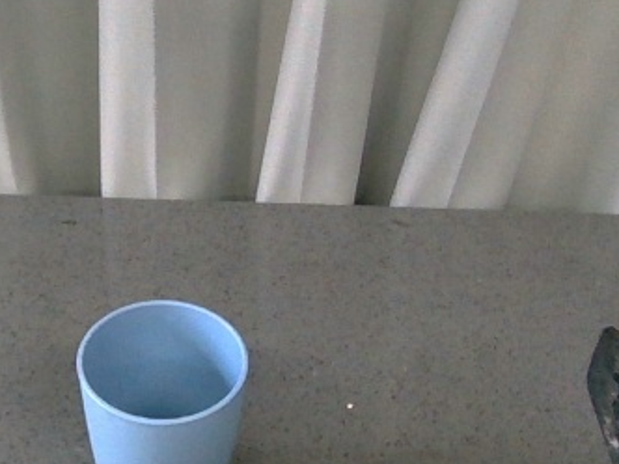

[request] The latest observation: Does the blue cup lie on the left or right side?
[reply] Left.
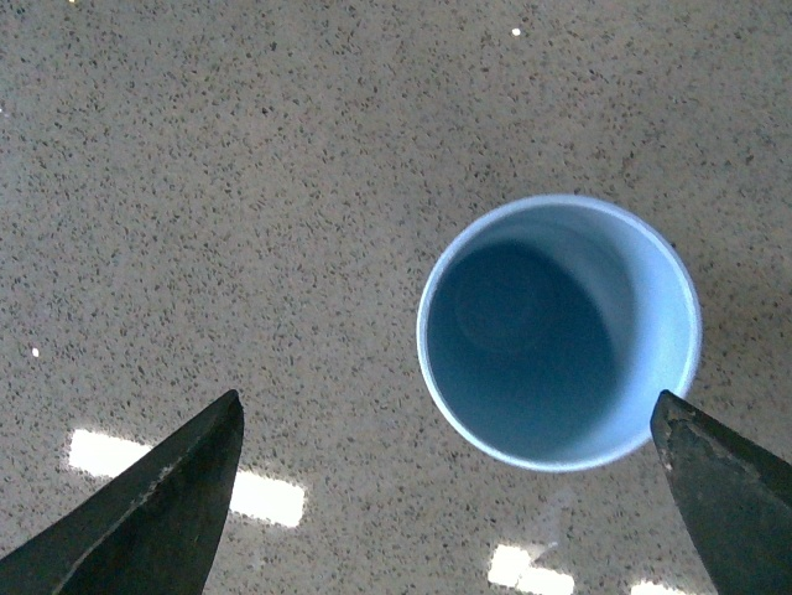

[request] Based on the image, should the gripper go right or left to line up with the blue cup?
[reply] Right.
